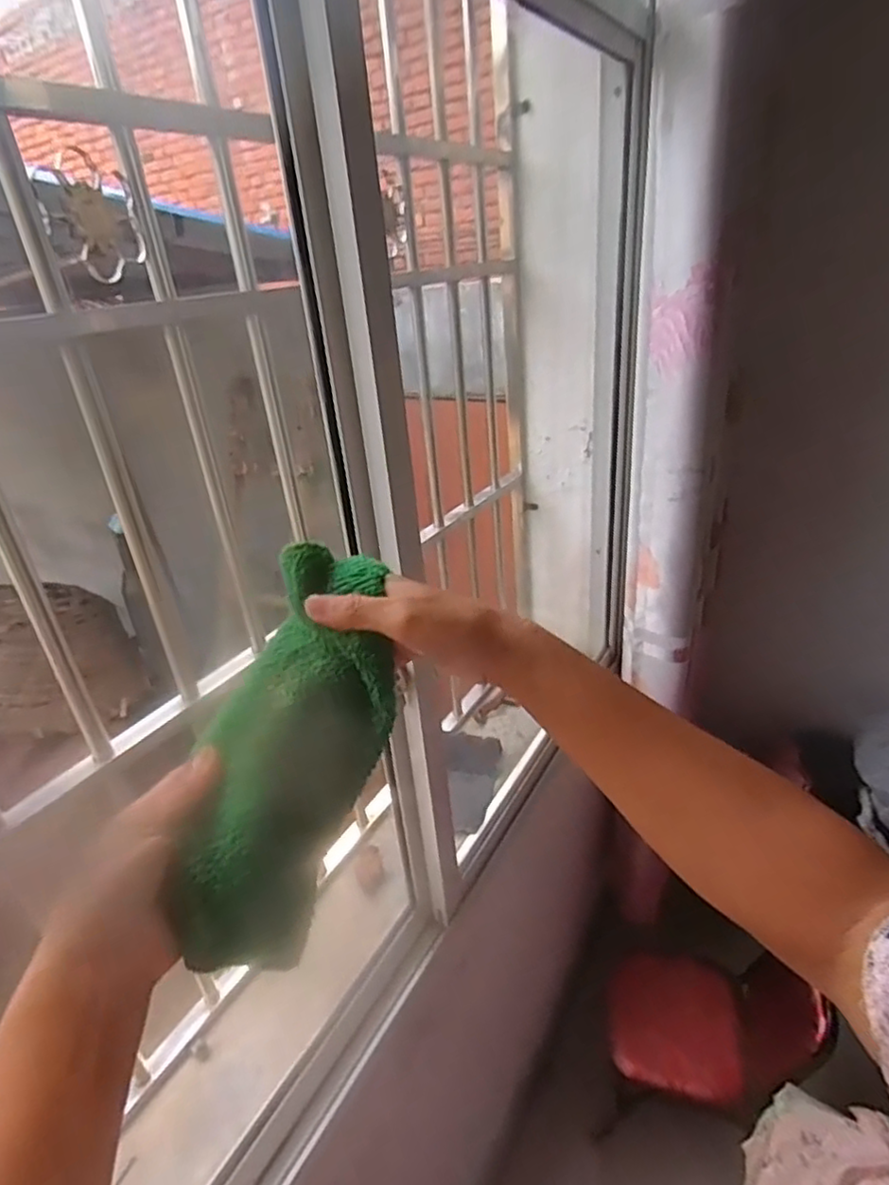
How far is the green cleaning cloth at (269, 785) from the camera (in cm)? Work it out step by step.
Edge pixels: (370, 558), (199, 974)
True size ≈ 25.2 cm
Size in pixels = √((370 − 199)² + (974 − 558)²) = 450 px
Focal length ≈ 640 px
Distance from the camera = focal length × true size ÷ size in pixels = 640 × 25.2 ÷ 450 = 35.8 cm
